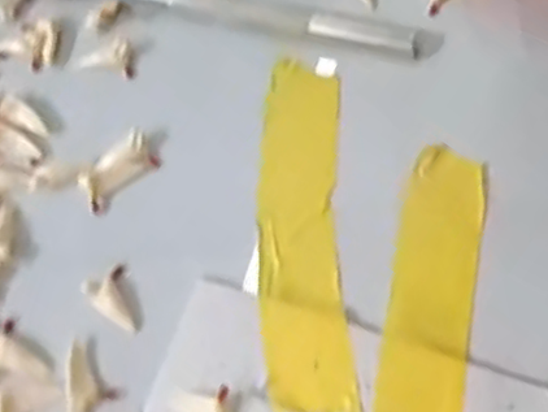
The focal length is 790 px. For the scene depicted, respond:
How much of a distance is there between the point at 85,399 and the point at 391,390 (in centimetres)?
7.0

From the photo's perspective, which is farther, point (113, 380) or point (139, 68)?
point (139, 68)

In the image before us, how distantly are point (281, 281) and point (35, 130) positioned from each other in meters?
0.079

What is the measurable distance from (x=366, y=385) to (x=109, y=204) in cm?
8.0

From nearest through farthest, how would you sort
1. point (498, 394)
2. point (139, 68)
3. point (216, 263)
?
point (498, 394) → point (216, 263) → point (139, 68)

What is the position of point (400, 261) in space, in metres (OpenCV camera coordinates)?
(0.031, 0.014, 0.194)

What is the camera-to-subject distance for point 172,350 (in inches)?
7.61

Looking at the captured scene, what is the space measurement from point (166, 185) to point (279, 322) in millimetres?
48

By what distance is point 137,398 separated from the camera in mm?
191

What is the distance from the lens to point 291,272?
0.197 m

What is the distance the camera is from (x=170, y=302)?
19.9cm

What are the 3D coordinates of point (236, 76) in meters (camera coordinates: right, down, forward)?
(-0.010, -0.036, 0.220)

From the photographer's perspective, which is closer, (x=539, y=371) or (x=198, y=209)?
(x=539, y=371)

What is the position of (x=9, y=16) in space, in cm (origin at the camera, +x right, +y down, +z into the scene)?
(-7.5, -5.5, 23.2)

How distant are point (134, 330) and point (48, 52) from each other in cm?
8.4

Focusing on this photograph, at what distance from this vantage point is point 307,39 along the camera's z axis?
0.216 m

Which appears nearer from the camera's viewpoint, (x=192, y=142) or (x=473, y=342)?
(x=473, y=342)

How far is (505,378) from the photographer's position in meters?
0.181

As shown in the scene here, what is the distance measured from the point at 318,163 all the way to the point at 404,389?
62 millimetres

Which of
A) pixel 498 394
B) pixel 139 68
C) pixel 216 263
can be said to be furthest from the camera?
pixel 139 68

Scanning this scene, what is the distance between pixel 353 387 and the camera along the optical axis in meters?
0.184

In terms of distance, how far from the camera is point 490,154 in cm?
20.0

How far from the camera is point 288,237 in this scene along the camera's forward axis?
0.201m
